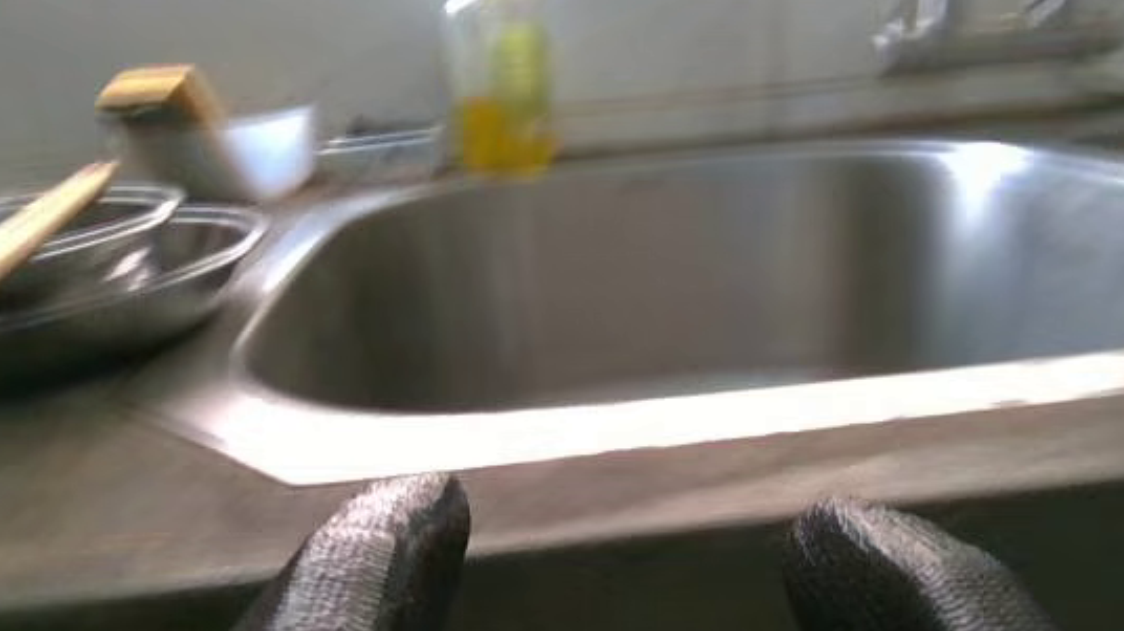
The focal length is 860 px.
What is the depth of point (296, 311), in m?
0.396
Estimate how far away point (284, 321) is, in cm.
37.2
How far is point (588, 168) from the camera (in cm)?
65.0
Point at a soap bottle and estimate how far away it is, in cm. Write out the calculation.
Location: (495, 34)
Edges: (447, 55), (545, 48)
Size in the image = √((545 − 447)² + (55 − 48)²) = 98 px
Actual size ≈ 7.1 cm
Distance = focal length × actual size ÷ size in the image = 860 × 7.1 ÷ 98 = 62.3 cm
